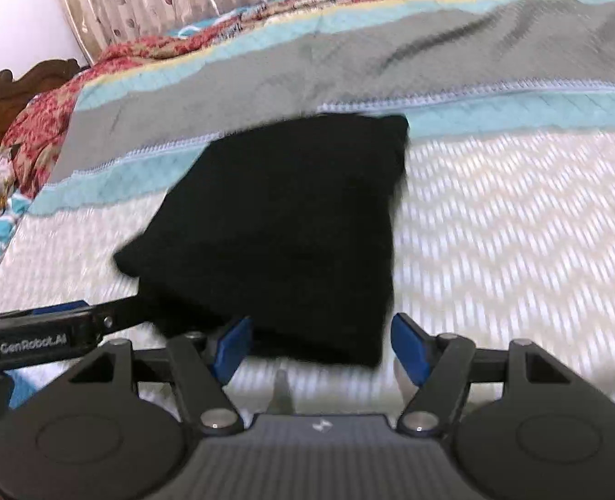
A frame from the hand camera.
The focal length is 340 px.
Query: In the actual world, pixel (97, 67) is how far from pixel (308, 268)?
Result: I get 119.4cm.
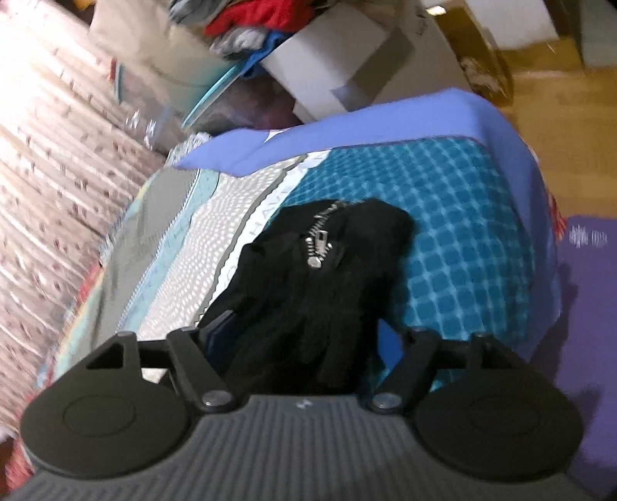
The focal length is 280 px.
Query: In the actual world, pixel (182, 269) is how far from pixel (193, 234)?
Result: I get 8.1cm.
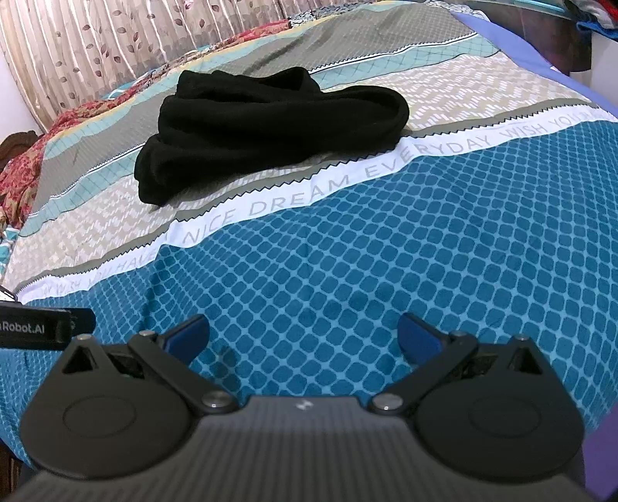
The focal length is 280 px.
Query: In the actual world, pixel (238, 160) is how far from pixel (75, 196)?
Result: I get 59.5cm.
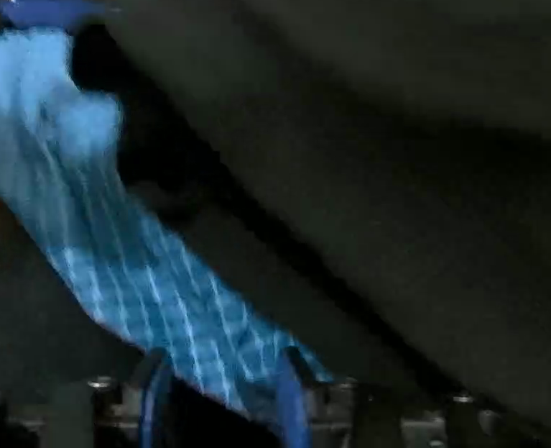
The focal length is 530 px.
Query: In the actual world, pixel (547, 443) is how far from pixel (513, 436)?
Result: I get 0.6cm.
